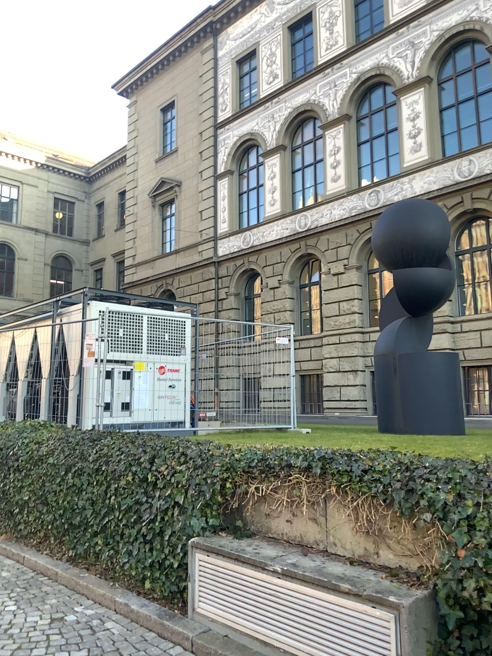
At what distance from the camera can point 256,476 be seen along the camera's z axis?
3865 mm

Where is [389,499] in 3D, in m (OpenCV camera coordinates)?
(0.82, 1.01, 3.08)

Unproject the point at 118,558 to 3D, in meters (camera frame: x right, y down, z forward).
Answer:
(-1.06, 1.99, 4.56)

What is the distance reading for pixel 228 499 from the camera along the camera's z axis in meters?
3.96

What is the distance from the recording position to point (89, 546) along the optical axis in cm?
493

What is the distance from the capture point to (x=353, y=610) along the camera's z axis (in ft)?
9.24

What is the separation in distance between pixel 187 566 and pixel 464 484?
2.09 m

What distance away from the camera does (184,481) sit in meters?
4.27

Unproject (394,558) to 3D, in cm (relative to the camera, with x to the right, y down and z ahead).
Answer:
(84, 133, 305)

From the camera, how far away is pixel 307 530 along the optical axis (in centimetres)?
356

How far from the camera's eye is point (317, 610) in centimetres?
297

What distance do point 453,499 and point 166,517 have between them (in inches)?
88.9

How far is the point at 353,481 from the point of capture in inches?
129

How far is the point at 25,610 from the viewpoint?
4.03m
